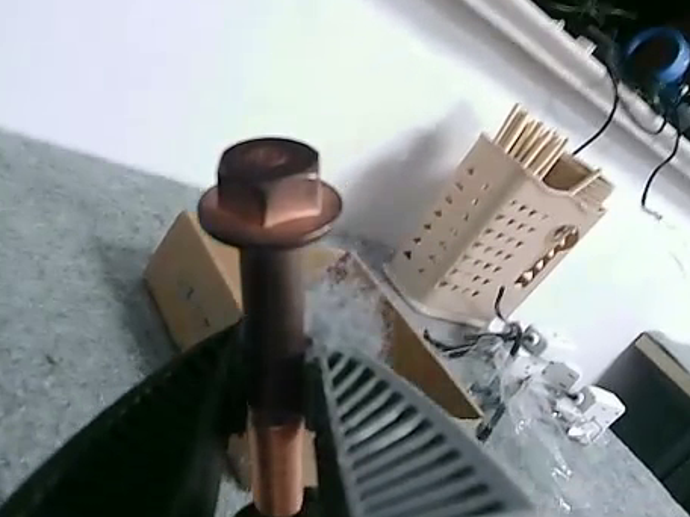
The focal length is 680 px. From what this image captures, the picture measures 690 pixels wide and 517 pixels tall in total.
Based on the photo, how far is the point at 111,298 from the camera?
1.190 feet

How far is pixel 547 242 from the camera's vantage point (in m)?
0.643

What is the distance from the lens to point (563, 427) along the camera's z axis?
0.592 m

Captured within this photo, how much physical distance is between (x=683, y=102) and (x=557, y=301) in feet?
1.048

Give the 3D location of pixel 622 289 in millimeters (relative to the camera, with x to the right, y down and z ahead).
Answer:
(430, 47, 1098)

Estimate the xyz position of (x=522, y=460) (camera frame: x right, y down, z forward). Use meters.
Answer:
(0.127, 0.144, 0.505)

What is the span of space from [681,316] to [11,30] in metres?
1.231

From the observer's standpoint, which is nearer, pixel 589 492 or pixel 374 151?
pixel 589 492

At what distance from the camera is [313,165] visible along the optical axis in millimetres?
99

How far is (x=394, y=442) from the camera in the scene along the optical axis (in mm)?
100

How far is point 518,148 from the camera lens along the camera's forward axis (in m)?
0.657

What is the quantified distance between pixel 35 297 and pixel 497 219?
15.20 inches

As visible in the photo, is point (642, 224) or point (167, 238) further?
point (642, 224)

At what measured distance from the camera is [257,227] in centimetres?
9.6

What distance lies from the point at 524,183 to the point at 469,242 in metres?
0.066

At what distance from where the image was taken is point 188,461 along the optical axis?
0.094 meters

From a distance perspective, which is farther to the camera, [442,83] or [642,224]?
[642,224]
